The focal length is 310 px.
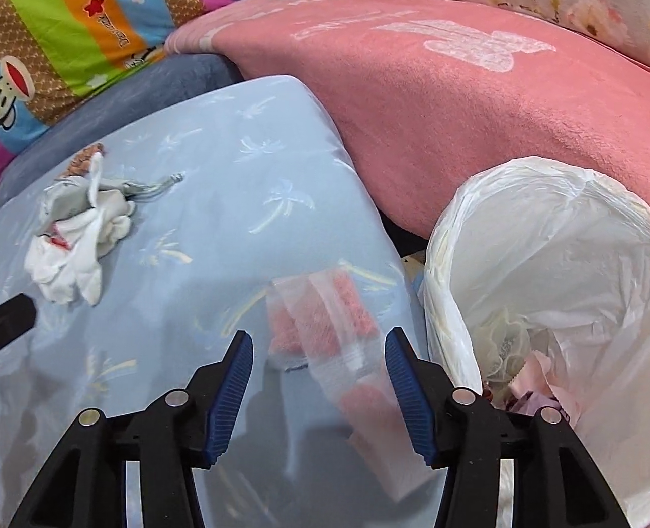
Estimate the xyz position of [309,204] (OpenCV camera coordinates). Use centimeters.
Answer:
(-1.0, -3.9, 20.4)

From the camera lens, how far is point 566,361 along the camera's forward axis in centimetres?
26.4

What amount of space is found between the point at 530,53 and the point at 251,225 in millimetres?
423

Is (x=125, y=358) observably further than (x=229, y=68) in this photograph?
No

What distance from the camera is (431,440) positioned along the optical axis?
67 millimetres

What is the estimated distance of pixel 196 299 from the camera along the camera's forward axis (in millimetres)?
170

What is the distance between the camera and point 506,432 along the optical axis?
6.4 cm

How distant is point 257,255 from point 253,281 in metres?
0.018

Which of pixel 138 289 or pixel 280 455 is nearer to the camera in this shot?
pixel 280 455

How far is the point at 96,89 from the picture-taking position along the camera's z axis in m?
0.654

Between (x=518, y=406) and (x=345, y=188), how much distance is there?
250 millimetres

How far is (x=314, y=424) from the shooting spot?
0.123 meters

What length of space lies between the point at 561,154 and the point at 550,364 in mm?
236

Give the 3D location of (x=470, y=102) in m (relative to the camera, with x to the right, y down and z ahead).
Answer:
(0.137, -0.151, 0.240)

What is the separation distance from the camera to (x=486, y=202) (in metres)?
0.176

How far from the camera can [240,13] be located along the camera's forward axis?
2.138ft

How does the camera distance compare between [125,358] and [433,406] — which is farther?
[125,358]
